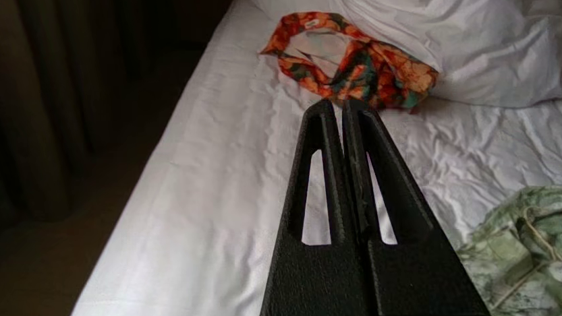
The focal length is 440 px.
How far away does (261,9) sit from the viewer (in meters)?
1.314

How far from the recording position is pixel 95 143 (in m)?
1.583

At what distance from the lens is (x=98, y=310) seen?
0.621 meters

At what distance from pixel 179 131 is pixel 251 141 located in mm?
153

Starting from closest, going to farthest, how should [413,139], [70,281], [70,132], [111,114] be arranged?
1. [413,139]
2. [70,281]
3. [70,132]
4. [111,114]

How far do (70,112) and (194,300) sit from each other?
90.6 cm

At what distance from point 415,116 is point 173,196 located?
59.7 centimetres

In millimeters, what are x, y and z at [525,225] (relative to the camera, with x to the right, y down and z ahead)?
(430, 119, 751)

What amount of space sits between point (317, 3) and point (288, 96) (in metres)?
0.322

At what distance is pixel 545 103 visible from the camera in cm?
110.9

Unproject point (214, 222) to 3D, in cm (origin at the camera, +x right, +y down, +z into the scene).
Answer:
(-11.3, 10.9, 75.1)

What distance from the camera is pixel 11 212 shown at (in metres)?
1.207

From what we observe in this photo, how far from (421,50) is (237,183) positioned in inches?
22.78

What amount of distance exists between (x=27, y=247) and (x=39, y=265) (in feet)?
0.266

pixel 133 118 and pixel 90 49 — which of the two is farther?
pixel 133 118

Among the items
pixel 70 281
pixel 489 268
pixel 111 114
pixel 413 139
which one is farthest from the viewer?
pixel 111 114

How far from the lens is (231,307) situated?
642 millimetres

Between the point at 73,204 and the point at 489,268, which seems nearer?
the point at 489,268

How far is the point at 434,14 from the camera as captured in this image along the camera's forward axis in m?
1.032

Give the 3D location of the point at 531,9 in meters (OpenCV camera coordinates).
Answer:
(0.623, -0.368, 1.025)

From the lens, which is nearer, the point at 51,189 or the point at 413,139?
the point at 413,139

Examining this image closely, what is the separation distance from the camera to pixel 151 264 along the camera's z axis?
0.679 meters

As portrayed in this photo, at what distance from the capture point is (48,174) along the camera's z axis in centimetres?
121.0
